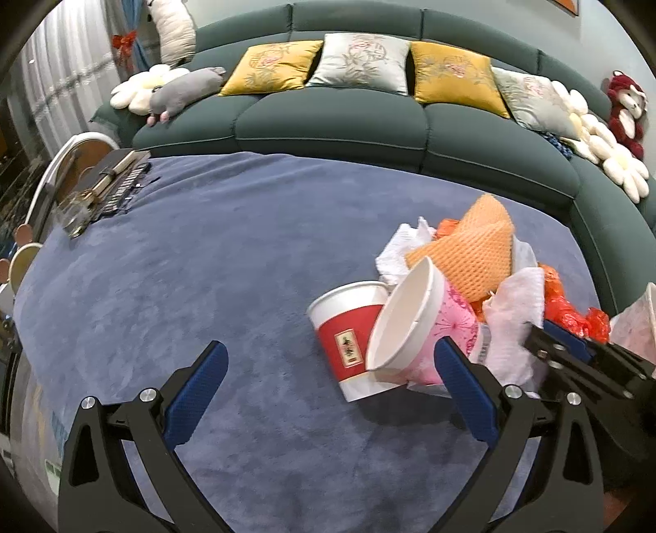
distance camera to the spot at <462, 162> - 723 mm.
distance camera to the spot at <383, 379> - 165 mm.
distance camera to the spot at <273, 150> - 856 mm.
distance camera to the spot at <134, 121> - 877 mm.
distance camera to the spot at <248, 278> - 285 mm.
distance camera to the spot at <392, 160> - 811 mm.
